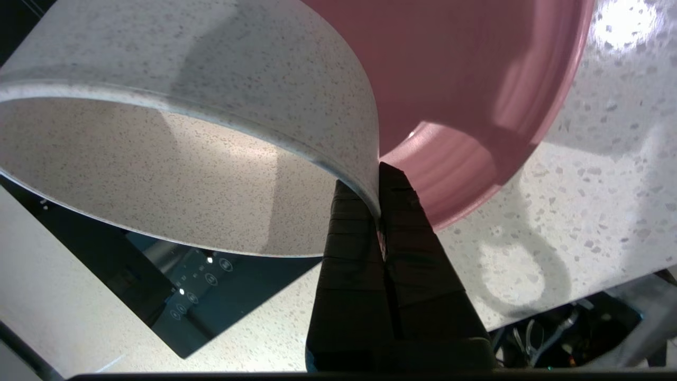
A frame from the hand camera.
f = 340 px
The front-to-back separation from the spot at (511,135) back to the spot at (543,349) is 76.7 centimetres.
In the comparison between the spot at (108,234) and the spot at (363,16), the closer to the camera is the spot at (363,16).
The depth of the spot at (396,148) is 17.8 centimetres.
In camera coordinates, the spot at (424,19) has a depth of 14.3 centimetres.
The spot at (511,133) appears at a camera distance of 14.3 centimetres.
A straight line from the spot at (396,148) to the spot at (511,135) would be 5.5 centimetres long.
